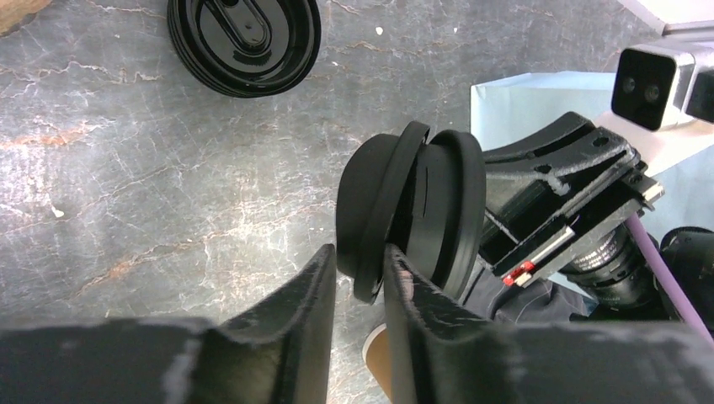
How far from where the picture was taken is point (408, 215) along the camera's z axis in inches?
5.60

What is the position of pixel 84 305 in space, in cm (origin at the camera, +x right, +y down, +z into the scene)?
(-20.5, 7.5, 26.5)

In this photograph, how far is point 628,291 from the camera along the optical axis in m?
0.239

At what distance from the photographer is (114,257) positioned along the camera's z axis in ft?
0.875

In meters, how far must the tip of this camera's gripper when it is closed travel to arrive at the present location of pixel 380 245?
0.016

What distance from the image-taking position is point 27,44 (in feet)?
0.693

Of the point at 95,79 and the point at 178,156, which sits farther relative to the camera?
the point at 178,156

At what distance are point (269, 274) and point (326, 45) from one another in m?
0.212

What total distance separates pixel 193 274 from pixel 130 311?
5.2 cm

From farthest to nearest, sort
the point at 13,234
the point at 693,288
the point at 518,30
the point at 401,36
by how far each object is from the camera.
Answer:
the point at 518,30, the point at 401,36, the point at 13,234, the point at 693,288

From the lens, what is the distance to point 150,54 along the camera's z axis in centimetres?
24.4

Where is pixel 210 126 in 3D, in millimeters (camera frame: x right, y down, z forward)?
(-117, -59, 278)

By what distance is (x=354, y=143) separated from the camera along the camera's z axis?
1.160 feet

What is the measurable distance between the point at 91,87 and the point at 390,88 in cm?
24.1

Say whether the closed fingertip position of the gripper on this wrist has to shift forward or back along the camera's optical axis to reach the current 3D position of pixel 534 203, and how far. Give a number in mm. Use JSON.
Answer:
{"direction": "forward", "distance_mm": 65}

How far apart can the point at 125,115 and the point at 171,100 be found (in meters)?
0.031

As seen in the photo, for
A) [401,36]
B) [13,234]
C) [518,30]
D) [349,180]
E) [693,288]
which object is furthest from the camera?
[518,30]

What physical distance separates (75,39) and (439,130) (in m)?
0.323

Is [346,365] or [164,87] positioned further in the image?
[346,365]

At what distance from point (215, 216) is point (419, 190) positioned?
21.4 centimetres

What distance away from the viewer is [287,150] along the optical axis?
318mm

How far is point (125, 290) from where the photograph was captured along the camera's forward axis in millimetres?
278

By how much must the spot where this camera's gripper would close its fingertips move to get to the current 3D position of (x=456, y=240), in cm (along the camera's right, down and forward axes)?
(3.7, -0.5, -1.3)

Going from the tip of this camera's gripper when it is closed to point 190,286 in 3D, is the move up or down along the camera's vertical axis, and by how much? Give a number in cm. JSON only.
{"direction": "down", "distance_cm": 5.2}

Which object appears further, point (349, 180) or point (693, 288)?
point (693, 288)

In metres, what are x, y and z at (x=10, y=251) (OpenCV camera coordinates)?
(-0.228, 0.031, 0.233)

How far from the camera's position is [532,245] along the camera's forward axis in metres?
0.208
